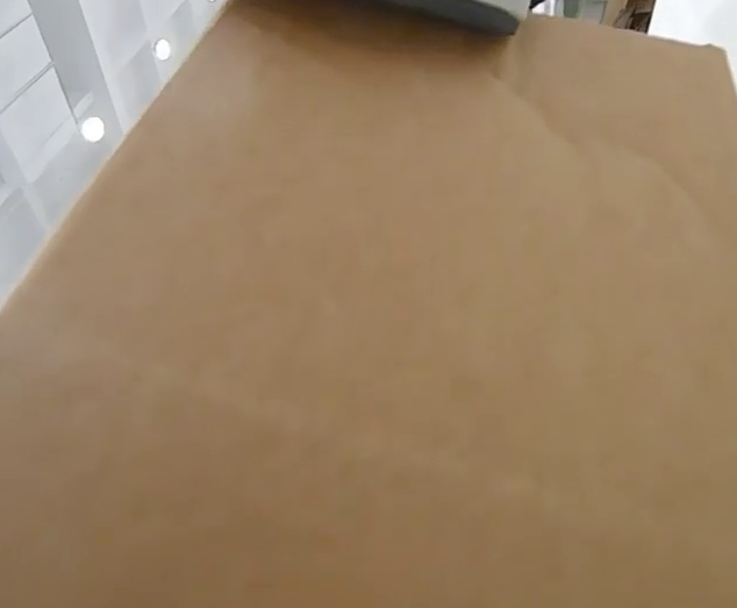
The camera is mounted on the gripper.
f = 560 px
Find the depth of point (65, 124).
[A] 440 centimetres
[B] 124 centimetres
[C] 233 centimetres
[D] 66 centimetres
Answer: A
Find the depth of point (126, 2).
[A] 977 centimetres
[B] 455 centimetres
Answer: B
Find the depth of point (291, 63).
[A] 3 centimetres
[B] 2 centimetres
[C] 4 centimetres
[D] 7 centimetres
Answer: D
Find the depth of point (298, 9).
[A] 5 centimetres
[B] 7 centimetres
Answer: B
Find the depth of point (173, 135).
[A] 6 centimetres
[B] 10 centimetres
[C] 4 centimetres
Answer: A
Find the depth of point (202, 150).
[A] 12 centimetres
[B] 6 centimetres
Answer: B
